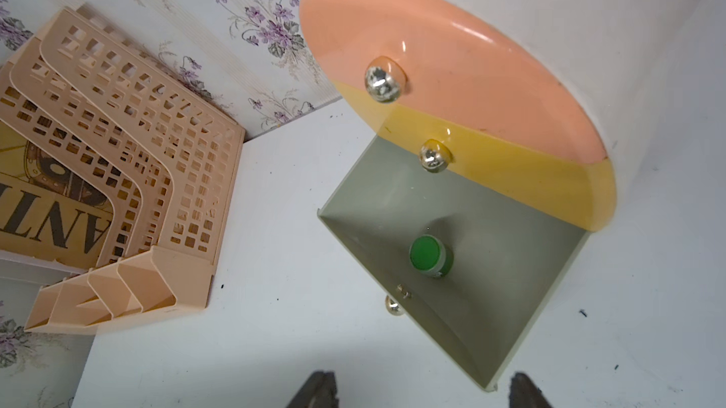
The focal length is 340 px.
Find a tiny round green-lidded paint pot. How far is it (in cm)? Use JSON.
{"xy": [430, 257], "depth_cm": 31.0}
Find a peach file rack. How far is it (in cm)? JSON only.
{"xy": [80, 91], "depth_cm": 42.7}
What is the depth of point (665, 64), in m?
0.162
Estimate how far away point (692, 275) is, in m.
0.260
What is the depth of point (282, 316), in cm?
43.4
